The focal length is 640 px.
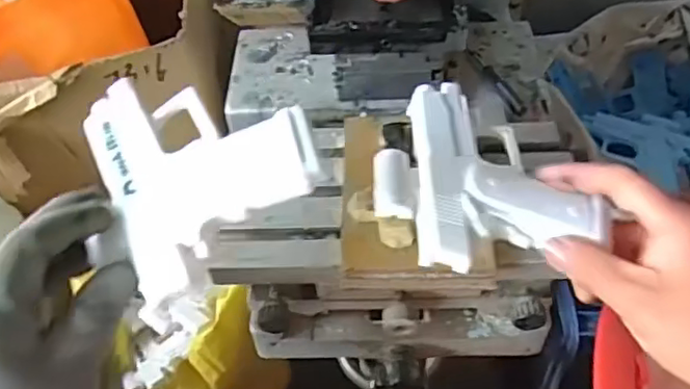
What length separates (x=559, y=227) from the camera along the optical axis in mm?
344

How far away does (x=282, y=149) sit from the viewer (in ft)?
0.997

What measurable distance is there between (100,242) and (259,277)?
10.4 centimetres

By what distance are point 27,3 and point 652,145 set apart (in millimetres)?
763

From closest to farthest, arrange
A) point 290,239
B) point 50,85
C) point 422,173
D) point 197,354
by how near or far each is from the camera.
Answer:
point 422,173 < point 290,239 < point 50,85 < point 197,354

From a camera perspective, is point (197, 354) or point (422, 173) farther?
point (197, 354)

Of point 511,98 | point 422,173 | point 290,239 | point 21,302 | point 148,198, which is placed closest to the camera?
point 21,302

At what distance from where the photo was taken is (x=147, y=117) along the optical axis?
0.346 meters

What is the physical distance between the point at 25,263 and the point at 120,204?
0.176ft

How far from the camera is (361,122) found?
1.473 feet

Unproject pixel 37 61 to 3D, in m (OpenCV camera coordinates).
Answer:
(-0.384, -0.166, 0.799)

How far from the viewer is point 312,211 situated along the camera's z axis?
413mm

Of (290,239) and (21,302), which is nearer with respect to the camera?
(21,302)

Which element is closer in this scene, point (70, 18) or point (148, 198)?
point (148, 198)

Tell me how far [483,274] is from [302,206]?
12.4 centimetres

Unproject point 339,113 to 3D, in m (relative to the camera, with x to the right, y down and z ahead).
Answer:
(-0.005, -0.073, 0.576)

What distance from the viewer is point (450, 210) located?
0.347m

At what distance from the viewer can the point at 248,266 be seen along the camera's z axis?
0.395 meters

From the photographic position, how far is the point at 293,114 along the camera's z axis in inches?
12.05

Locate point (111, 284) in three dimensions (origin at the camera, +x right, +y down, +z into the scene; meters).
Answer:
(-0.111, 0.043, 0.304)

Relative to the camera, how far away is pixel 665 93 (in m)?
0.836

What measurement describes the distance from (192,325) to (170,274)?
1.636 ft

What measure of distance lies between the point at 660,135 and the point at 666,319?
1.789 feet
